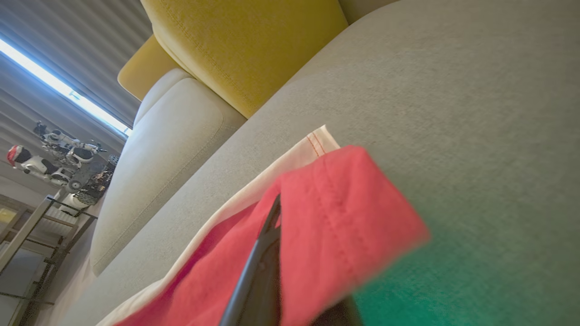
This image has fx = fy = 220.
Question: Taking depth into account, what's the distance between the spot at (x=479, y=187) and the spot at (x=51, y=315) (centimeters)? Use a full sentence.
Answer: The direct distance between the spot at (x=479, y=187) and the spot at (x=51, y=315) works out to 247.9 centimeters.

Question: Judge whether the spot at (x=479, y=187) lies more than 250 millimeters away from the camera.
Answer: Nope

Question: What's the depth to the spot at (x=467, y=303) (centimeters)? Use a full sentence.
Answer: The spot at (x=467, y=303) appears at a camera distance of 9.3 centimeters.

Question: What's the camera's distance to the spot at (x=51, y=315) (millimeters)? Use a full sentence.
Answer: From the lens, the spot at (x=51, y=315) is about 1494 millimeters away.

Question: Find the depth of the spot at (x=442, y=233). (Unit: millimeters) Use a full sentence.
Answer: From the viewpoint of this photo, the spot at (x=442, y=233) is 111 millimeters away.

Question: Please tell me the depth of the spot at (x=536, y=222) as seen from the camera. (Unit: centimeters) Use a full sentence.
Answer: The spot at (x=536, y=222) is at a depth of 9.4 centimeters.

